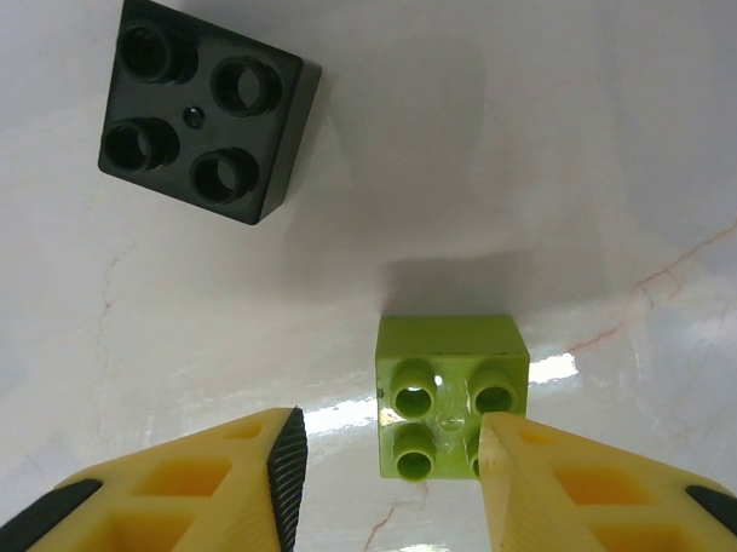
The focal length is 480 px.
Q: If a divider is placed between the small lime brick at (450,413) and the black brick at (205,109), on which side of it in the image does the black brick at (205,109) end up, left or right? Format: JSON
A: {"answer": "left"}
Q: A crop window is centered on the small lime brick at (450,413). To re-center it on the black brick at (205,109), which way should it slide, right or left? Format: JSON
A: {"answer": "left"}
